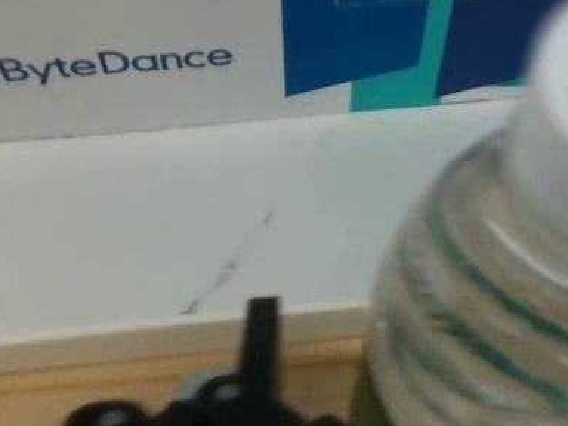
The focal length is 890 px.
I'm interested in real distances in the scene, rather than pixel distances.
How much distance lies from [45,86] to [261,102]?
74 millimetres

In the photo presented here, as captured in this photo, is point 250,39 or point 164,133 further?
point 164,133

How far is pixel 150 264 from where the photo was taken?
11.96 inches

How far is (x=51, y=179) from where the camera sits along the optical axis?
1.048 feet

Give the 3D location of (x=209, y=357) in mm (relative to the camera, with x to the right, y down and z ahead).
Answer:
(-23, 45, 278)

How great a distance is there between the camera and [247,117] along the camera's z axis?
0.327 metres

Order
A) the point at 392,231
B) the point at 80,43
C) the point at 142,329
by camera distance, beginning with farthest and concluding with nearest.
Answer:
1. the point at 392,231
2. the point at 80,43
3. the point at 142,329

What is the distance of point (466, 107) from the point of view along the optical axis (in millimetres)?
333

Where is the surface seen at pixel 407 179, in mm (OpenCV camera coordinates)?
(44, -12, 318)

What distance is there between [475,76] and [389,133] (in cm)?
3.7

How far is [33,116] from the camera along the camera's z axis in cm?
31.5

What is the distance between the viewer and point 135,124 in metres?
0.324

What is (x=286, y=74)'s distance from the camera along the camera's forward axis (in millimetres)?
308

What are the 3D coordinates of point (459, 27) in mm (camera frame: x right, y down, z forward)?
(58, -62, 296)

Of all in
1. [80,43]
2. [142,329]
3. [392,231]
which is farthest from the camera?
[392,231]

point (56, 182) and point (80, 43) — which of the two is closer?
point (80, 43)

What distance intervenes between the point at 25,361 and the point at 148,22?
0.360 ft

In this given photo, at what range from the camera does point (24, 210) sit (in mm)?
314

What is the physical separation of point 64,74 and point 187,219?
63 mm

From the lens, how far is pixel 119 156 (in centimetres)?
32.4

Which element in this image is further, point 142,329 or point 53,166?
point 53,166

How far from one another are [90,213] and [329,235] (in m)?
0.083

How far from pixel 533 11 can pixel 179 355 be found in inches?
6.28
